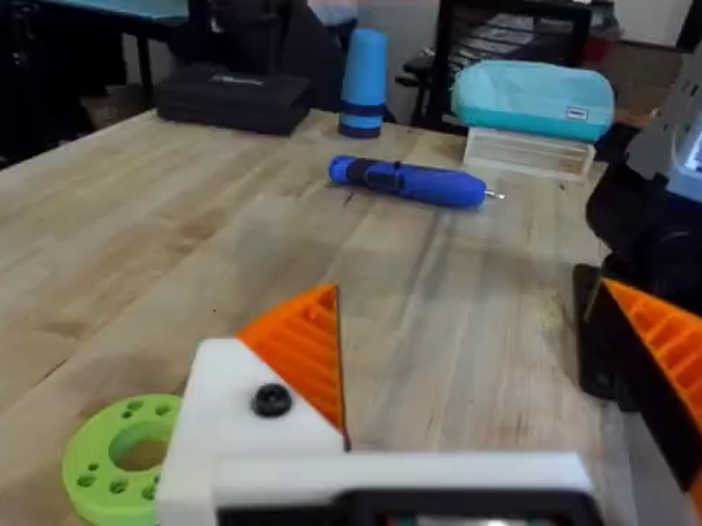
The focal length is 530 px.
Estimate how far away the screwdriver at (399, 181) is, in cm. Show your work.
Physical size ≈ 20.7 cm
Edges: (327, 171), (485, 193)
Apparent size = √((485 - 327)² + (193 - 171)²) = 160 px
Depth = focal length × physical size / apparent size = 530 × 20.7 / 160 = 68.6 cm
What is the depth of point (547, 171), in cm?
81.4
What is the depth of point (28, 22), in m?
1.884
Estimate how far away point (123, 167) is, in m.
0.717
